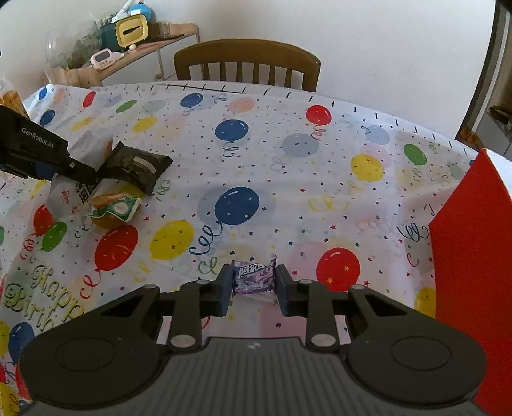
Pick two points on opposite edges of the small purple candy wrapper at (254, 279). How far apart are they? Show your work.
Physical size ≈ 1.9 cm
Edges: (253, 262), (256, 293)
Apparent size = √((256 − 253)² + (293 − 262)²) = 31 px
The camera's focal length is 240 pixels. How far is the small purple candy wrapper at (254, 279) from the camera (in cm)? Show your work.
Distance = focal length × physical size / apparent size = 240 × 1.9 / 31 = 14.7 cm
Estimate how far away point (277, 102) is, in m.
0.341
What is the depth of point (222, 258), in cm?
18.8
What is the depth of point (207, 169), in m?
0.253
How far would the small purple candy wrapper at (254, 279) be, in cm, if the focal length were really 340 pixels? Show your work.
Distance = focal length × physical size / apparent size = 340 × 1.9 / 31 = 20.8 cm
